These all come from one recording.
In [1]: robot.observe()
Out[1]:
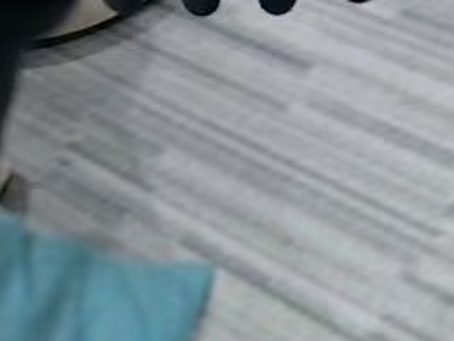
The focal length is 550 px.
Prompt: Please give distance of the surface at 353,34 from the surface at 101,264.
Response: 16.1 inches.

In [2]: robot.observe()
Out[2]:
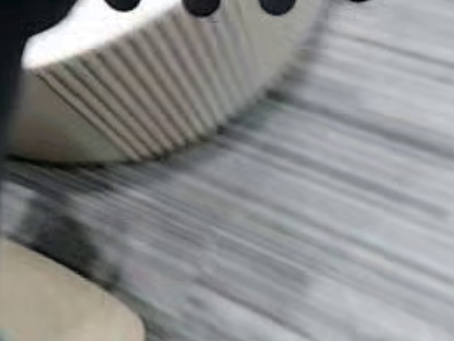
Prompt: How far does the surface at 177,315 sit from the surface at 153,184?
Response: 5.8 inches.

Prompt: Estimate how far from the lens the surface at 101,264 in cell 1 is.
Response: 22.6 inches.

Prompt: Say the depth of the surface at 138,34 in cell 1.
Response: 28.8 inches.

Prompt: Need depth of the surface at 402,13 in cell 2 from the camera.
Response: 25.6 inches.

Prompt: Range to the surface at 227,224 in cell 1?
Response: 24.8 inches.

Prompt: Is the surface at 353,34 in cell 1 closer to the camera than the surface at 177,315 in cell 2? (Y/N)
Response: N.

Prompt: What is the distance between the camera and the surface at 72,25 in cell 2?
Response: 17.2 inches.

